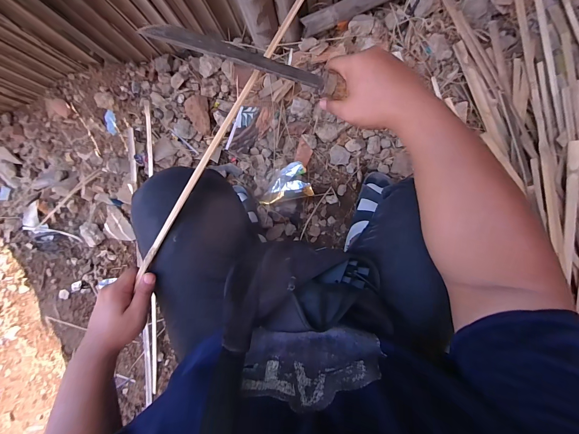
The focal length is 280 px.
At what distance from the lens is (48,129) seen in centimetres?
79.5

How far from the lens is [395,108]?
0.302 m

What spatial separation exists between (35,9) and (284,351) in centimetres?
78.5

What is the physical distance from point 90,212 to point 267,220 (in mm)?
530

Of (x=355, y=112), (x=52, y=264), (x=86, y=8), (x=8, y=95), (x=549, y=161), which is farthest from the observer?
(x=52, y=264)

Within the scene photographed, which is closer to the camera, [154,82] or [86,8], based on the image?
[86,8]

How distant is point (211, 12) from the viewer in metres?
0.658

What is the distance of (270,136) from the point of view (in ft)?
2.481

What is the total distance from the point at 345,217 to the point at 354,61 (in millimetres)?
511

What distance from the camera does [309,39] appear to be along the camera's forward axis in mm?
699

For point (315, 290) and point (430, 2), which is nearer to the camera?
point (315, 290)

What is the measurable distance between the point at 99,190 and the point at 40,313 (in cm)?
45.6

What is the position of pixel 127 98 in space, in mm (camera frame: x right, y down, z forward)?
(-437, -318, 750)

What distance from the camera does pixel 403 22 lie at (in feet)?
2.289

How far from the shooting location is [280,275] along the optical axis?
0.359 meters

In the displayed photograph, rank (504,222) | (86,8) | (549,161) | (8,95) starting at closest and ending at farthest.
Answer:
(504,222)
(86,8)
(549,161)
(8,95)

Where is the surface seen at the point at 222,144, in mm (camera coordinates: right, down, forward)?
(-186, -204, 781)

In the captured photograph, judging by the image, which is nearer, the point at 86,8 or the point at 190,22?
the point at 86,8

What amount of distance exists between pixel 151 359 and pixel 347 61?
0.924 meters

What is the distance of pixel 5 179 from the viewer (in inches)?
33.13

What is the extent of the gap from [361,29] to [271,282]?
0.675m

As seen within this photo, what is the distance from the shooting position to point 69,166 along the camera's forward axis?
0.794m

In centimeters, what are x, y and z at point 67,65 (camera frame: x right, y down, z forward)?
(-55.8, -38.1, 70.1)
